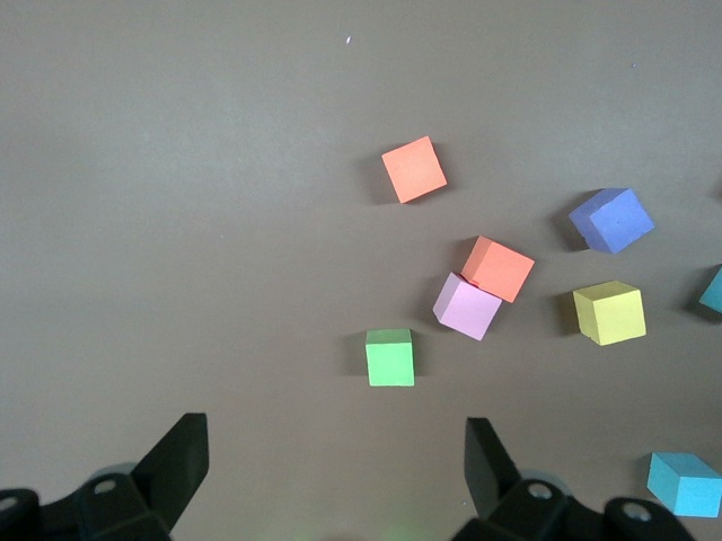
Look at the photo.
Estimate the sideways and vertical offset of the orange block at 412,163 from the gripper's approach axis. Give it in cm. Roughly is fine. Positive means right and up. [+7, +16]
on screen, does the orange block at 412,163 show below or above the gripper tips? Above.
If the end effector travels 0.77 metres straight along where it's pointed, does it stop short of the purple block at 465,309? Nope.
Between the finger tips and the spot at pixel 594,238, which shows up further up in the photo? The spot at pixel 594,238.
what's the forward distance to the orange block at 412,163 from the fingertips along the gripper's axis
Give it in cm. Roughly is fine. 38
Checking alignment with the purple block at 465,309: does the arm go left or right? right
